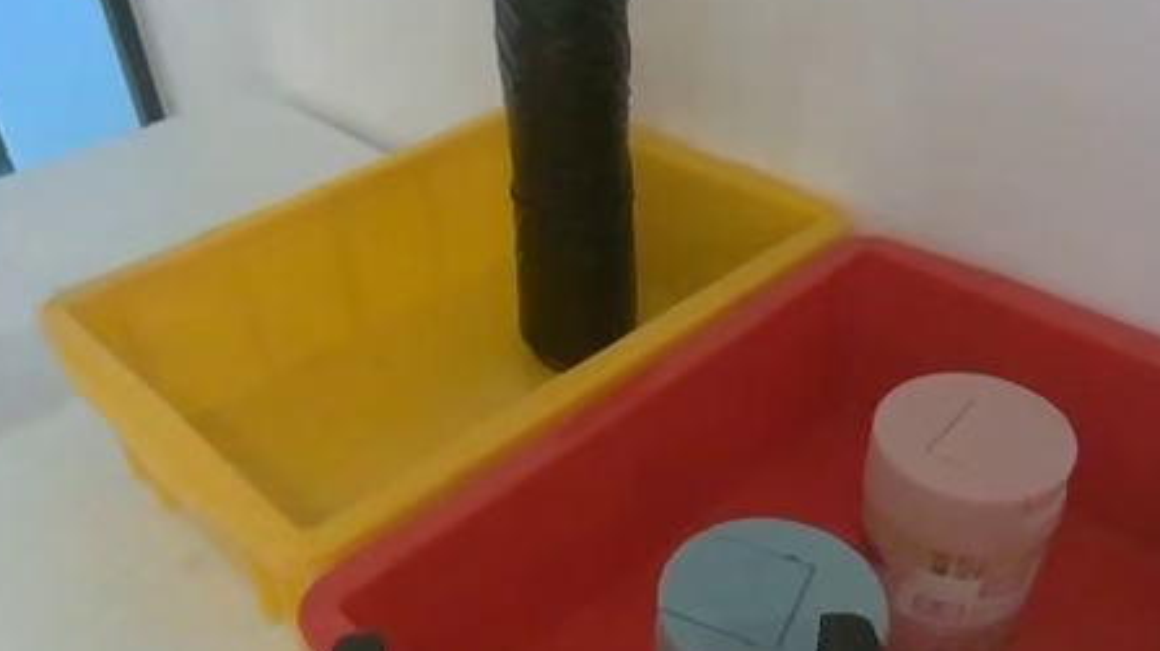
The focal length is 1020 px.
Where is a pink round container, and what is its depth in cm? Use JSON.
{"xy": [969, 449], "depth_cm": 25.1}
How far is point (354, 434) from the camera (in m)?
0.395
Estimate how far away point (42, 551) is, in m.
0.358
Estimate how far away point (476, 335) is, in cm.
43.7
